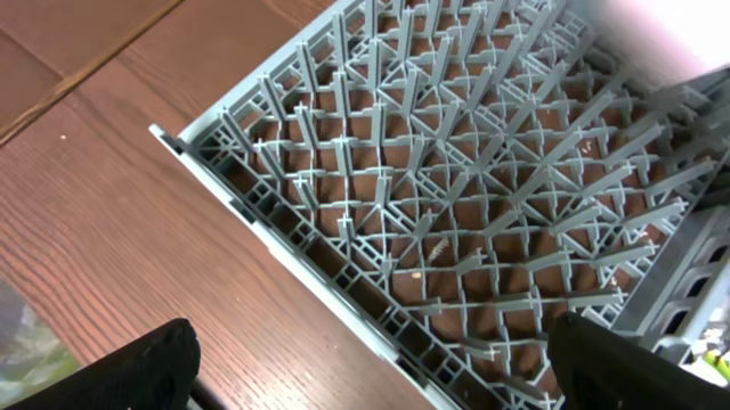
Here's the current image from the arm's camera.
Measured in 3D, the distance from the spot at (527, 208) to the spot at (57, 48) is 62.4 cm.
Looking through the camera, the spot at (83, 385) is about 6.4 cm away.
The distance from the camera to the spot at (78, 204) is 42.2 cm.
